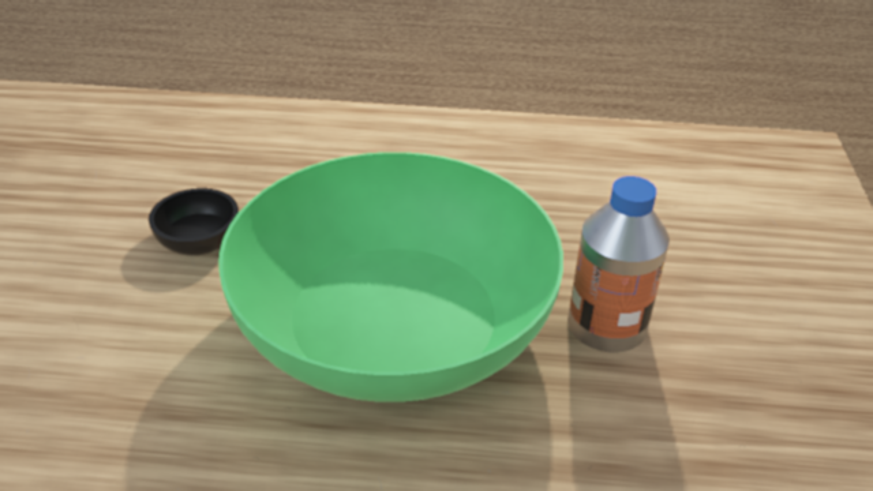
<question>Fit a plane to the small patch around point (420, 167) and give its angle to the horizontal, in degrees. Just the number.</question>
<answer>82</answer>
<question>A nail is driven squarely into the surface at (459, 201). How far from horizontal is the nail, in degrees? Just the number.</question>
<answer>30</answer>
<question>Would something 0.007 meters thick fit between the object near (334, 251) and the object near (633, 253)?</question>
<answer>yep</answer>
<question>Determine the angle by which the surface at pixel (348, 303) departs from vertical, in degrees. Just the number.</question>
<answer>90</answer>
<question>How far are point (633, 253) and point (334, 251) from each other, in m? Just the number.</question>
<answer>0.250</answer>
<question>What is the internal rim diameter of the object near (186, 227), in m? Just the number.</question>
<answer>0.065</answer>
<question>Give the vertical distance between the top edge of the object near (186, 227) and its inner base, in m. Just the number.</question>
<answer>0.020</answer>
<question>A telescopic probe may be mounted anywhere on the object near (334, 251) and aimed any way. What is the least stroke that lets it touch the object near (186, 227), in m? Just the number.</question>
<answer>0.047</answer>
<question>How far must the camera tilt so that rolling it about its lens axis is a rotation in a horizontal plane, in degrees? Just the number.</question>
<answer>50</answer>
